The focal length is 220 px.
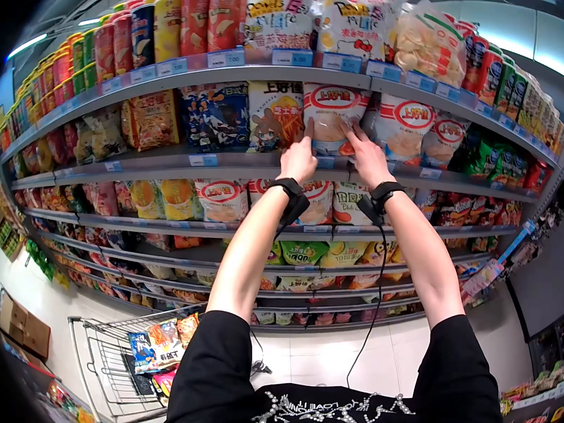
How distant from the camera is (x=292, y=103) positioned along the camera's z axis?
0.50 metres

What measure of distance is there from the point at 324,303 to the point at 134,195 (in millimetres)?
1113

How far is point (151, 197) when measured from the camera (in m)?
0.64

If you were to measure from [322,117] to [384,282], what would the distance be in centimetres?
106.9

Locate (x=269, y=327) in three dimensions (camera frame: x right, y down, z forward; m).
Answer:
(-0.098, 0.793, 1.327)

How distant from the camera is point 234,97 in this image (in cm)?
49.4

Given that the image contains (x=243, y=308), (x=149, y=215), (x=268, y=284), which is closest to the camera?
(x=243, y=308)

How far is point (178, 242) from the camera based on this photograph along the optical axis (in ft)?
2.87

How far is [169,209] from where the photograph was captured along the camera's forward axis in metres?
0.65

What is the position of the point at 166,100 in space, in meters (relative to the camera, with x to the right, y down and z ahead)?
(-0.353, -0.327, 0.520)

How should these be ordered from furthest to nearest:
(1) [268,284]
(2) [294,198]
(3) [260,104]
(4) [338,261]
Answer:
1. (1) [268,284]
2. (4) [338,261]
3. (3) [260,104]
4. (2) [294,198]

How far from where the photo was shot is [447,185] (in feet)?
1.96

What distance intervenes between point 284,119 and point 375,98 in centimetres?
25.4

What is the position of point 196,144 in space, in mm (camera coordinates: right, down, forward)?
(-265, -201, 601)

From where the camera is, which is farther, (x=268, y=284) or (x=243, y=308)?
(x=268, y=284)

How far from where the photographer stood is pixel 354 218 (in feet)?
2.17

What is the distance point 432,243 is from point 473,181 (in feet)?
1.82

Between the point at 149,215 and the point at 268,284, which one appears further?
the point at 268,284

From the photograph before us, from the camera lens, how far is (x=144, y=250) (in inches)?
35.68

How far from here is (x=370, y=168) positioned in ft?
1.33

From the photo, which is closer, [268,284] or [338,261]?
[338,261]

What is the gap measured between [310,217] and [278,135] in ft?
0.83

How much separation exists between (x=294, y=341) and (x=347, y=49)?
1.61m
